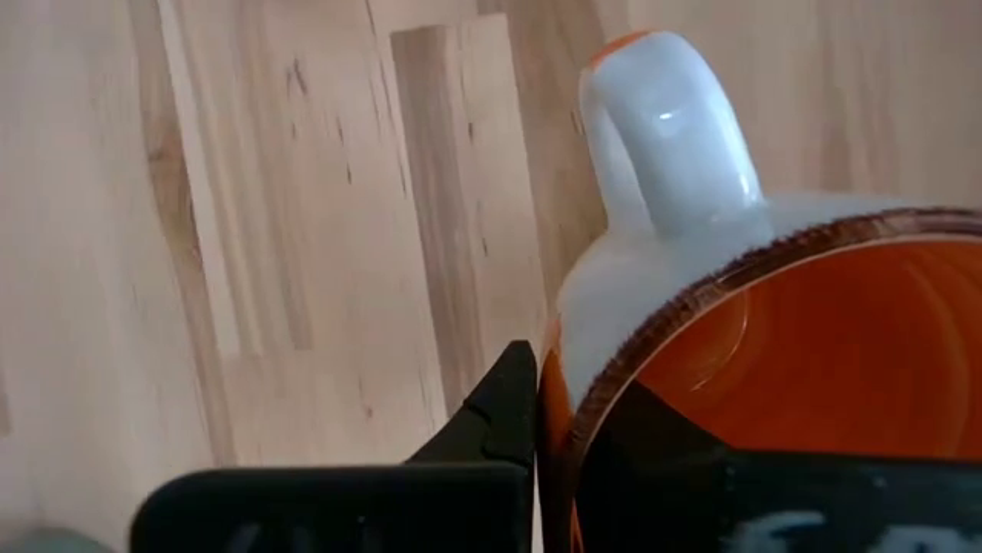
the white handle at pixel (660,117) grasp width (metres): 0.024
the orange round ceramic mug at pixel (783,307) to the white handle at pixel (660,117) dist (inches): 2.9
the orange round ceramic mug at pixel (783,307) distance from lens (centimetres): 12.4
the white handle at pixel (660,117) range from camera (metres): 0.075
